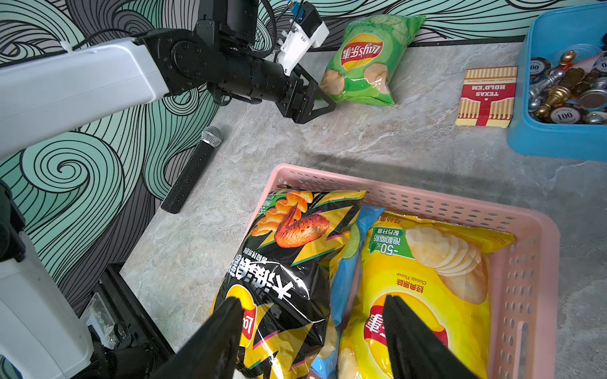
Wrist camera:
### Calculate the tool-frame translation, excluding approach, that aligns the gripper with the small red-and-cream card box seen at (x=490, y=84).
Options: left 0.273 m; up 0.074 m | left 0.273 m; down 0.074 m | right 0.273 m; up 0.074 m | right 0.273 m; down 0.074 m
right 0.273 m; up 0.074 m

### From the wrist camera view, is the shallow pink perforated plastic basket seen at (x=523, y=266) on the gripper's left side?
Options: No | Yes
No

### fingertips to the blue tub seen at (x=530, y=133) under 0.2 m?
Options: No | Yes
No

### how far ahead of the gripper tips is the small red-and-cream card box along its axis
Options: 0.062 m | 0.644 m | 0.295 m | 0.135 m
0.295 m

### Is the yellow bag seen at (x=424, y=261) beyond where the jaws end up after a 0.082 m advance along their pointing direction?
Options: No | Yes
Yes

### Would a 0.2 m advance of the TCP along its approach vector fall short of the shallow pink perforated plastic basket?
Options: Yes | No
No

### Where does the yellow bag seen at (x=424, y=261) sit laterally compared with the fingertips?
Options: left 0.126 m | right 0.126 m
right 0.126 m

